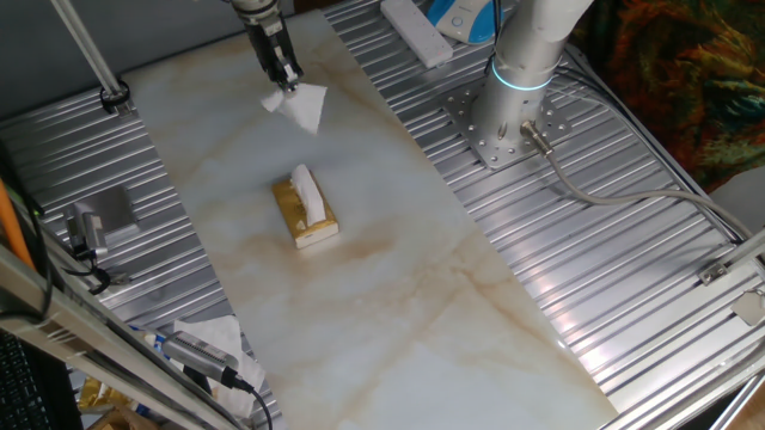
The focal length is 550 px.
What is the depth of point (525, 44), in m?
0.990
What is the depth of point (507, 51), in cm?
102.9
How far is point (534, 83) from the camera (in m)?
1.072
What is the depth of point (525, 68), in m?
1.036
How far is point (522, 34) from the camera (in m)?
0.976
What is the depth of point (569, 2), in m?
0.898
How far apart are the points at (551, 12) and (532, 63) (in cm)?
13.2
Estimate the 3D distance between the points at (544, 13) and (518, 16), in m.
0.071
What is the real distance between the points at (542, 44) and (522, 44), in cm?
3.3
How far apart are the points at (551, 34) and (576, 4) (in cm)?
6.5
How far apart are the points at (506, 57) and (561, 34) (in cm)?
10.9
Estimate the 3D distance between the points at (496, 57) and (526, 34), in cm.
10.5
